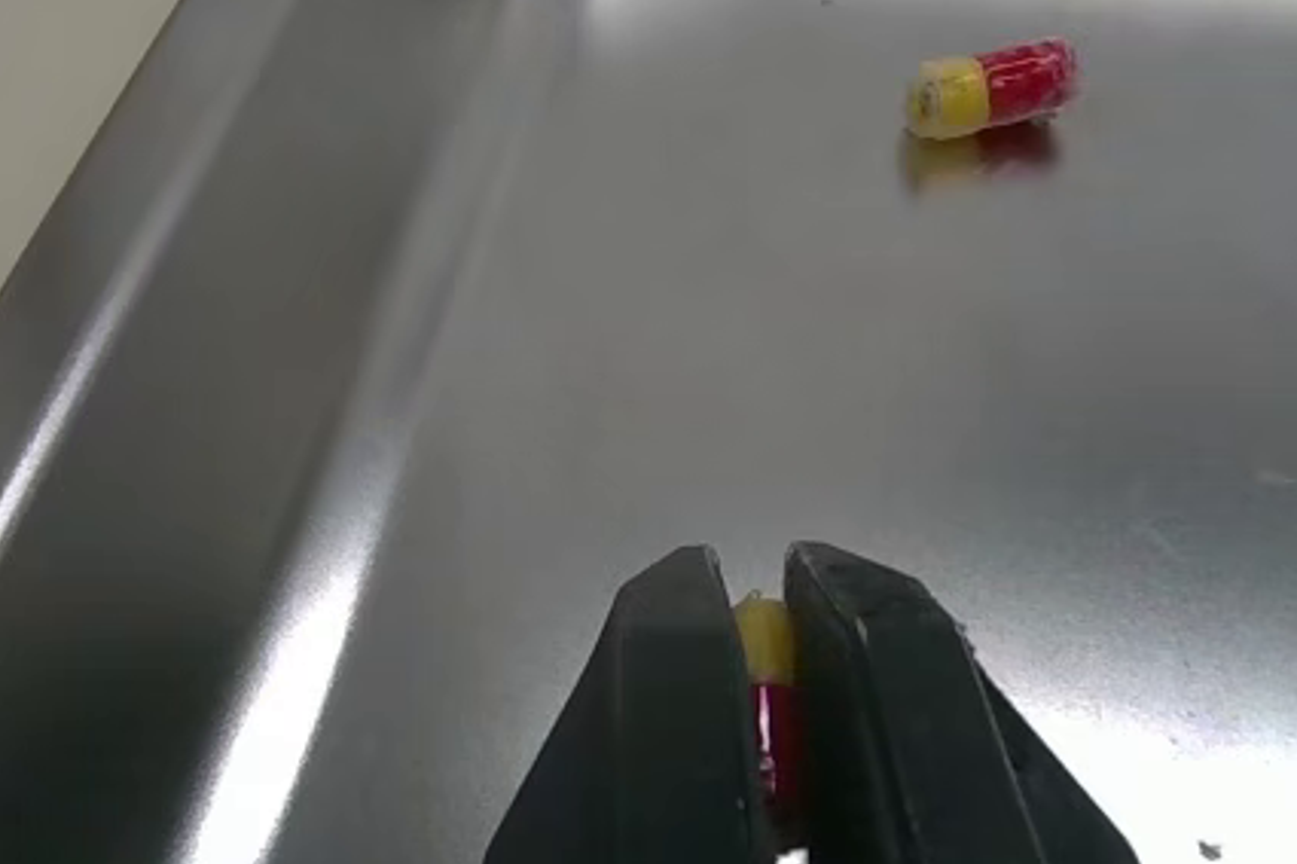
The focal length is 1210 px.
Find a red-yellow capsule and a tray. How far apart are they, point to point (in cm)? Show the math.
Red-yellow capsule: pixel (999, 87), depth ≈ 12.8 cm
Tray: pixel (505, 251), depth ≈ 13.5 cm
Difference across the image ≈ 5.6 cm
Depth difference = 13.5 − 12.8 = 0.7 cm
Total distance = √(difference across the image² + depth difference²) = √(5.6² + 0.7²) = 5.6 cm
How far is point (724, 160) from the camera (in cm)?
13.9
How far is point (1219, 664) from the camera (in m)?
0.102
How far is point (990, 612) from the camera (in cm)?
10.6
